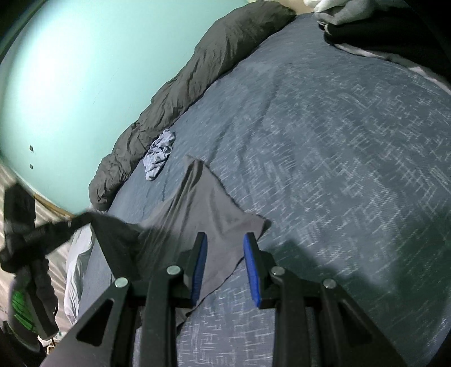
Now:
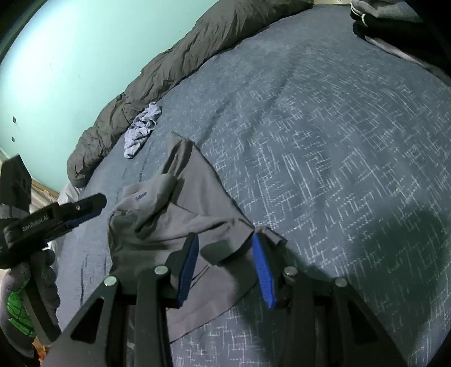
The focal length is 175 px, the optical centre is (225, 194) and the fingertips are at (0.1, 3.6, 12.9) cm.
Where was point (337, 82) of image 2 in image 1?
[306, 97]
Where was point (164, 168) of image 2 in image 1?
[181, 184]
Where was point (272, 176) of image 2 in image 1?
[257, 178]
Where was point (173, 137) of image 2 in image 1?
[187, 159]
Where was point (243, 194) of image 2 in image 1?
[239, 194]
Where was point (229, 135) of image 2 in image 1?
[229, 153]
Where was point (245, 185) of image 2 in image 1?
[240, 187]
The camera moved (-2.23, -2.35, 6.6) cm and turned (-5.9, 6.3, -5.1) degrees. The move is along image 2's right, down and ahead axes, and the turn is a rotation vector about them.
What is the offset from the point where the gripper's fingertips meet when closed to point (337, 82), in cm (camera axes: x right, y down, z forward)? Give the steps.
Match in image 1: (306, 97)
Lens distortion: too large to triangulate
Depth by eye: about 14.6 cm
Right of the camera: about 13.6 cm
Down from the camera: about -13.5 cm
From the fingertips = (right, down, depth) - fingertips = (13.6, -13.5, 14.6) - (0.1, 3.6, 12.9) = (13.5, -17.1, 1.7) cm
Would closing now pinch that exact spot? no
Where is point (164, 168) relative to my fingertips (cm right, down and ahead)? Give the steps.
Match in image 1: (181, 184)
Lens distortion: small
With the camera's turn undone = (181, 184) rotated by (5.9, -6.3, 5.1) degrees = (161, 160)
Shift in y = 160 - 168 = -8 px, too small to triangulate
Depth by eye: about 24.6 cm
Right of the camera: about -9.1 cm
Down from the camera: about -3.9 cm
From the fingertips = (right, down, depth) - fingertips = (-9.1, -3.9, 24.6) - (0.1, 3.6, 12.9) = (-9.2, -7.5, 11.7) cm
Would closing now pinch that exact spot? no
